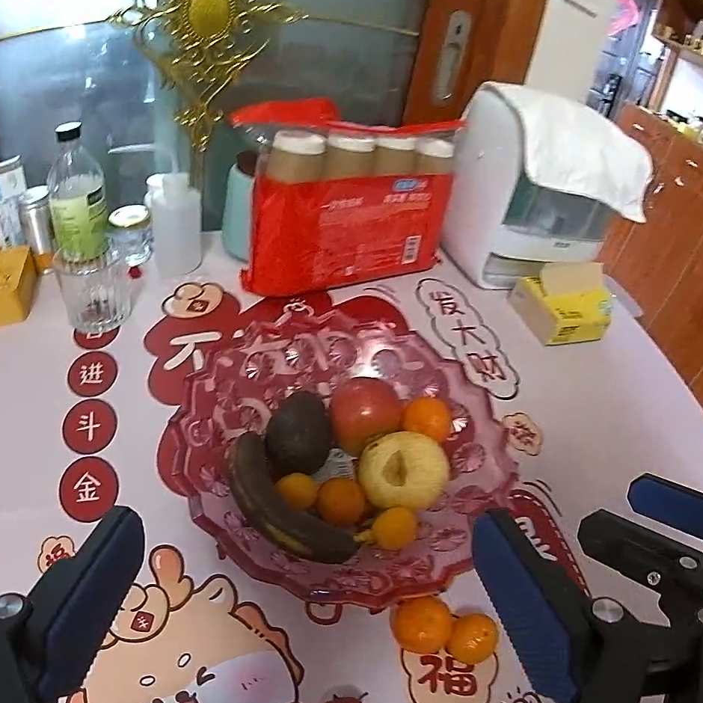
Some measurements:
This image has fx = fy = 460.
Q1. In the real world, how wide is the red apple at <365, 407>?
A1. Somewhere near 62 mm.

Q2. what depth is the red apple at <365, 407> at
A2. Depth: 378 mm.

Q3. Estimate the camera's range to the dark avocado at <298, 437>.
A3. Looks like 363 mm.

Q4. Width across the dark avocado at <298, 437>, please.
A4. That'd be about 55 mm.

